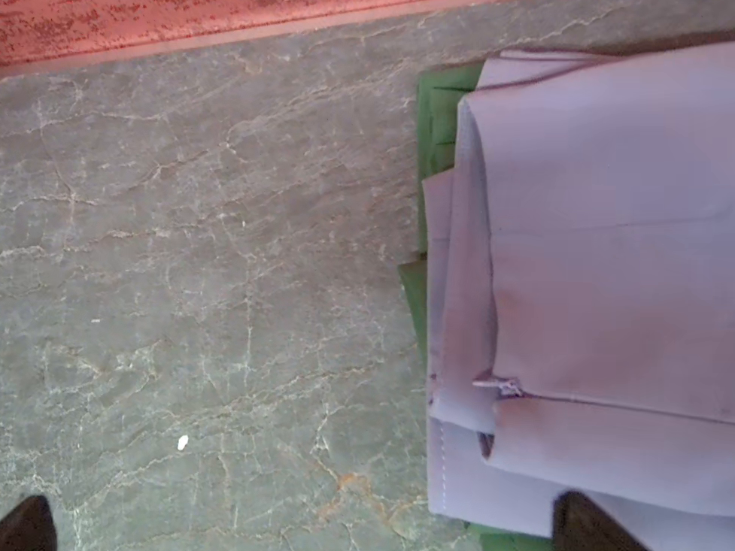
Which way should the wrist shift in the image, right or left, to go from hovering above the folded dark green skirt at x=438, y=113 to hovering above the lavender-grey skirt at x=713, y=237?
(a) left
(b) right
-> b
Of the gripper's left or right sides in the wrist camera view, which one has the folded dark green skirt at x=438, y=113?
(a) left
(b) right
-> b
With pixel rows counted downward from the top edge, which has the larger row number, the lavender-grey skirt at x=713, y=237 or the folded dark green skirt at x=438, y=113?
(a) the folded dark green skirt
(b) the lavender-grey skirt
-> b
